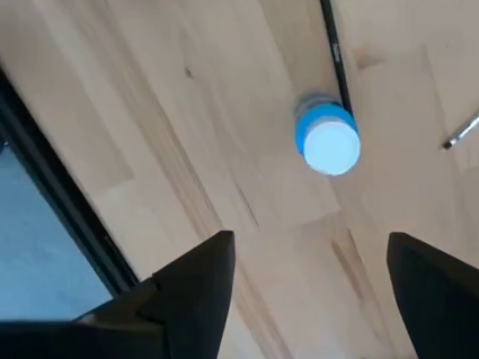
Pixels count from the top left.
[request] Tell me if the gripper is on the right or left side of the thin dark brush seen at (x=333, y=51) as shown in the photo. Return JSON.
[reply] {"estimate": "left"}
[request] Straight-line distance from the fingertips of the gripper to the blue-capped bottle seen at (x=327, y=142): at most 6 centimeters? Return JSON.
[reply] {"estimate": false}
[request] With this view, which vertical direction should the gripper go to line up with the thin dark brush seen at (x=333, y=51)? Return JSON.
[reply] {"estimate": "up"}
